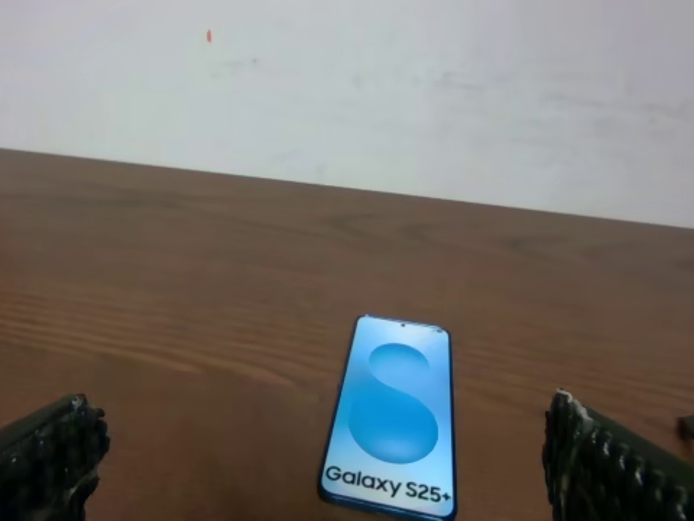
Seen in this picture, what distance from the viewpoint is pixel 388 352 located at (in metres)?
0.343

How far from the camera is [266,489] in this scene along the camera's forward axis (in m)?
0.254

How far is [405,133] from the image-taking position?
1.884 ft

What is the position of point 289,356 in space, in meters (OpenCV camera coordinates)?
(-0.042, 0.071, 0.343)

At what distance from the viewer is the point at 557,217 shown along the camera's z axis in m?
0.598

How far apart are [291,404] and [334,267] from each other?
6.77 inches

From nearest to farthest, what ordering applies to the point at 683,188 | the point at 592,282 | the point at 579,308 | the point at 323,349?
1. the point at 323,349
2. the point at 579,308
3. the point at 592,282
4. the point at 683,188

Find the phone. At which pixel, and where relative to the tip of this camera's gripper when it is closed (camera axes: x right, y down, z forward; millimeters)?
[396,413], offset (36, 63, 203)

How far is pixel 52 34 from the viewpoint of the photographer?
0.543 meters

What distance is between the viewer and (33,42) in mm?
549

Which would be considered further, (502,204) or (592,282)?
(502,204)

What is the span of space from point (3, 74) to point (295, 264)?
46.8 cm

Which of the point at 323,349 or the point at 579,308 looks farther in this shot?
the point at 579,308

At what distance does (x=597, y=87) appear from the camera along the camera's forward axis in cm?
53.3

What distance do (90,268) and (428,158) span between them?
0.398m

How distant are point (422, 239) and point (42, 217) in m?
0.404

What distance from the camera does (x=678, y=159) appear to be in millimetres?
569

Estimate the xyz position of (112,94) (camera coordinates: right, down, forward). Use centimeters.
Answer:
(-29.5, -20.7, 57.4)
